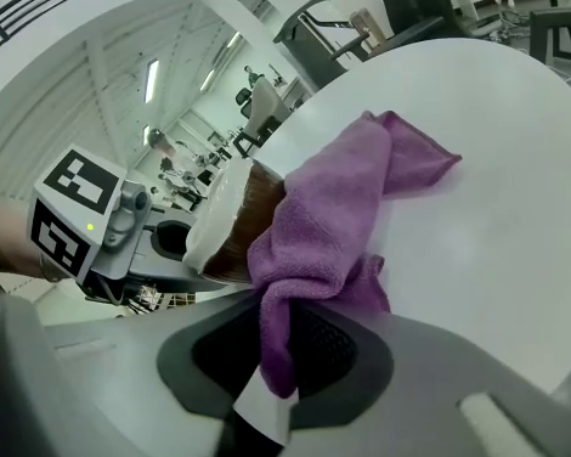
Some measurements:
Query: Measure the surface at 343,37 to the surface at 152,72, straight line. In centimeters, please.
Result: 289.4
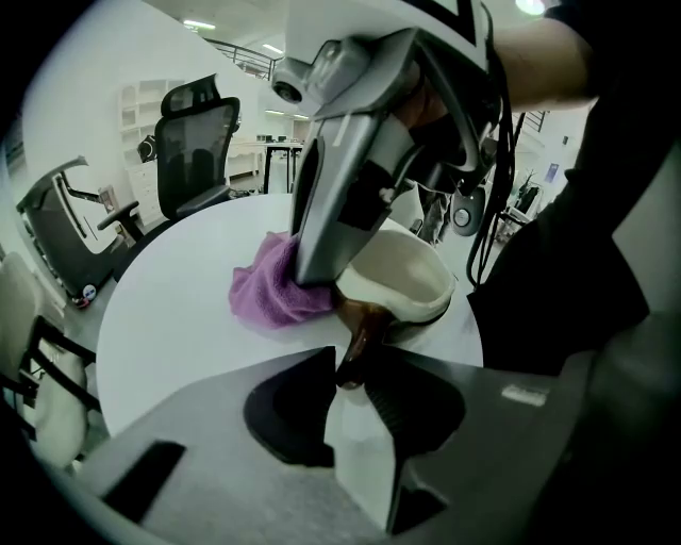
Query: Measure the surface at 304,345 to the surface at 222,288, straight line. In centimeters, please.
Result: 11.5
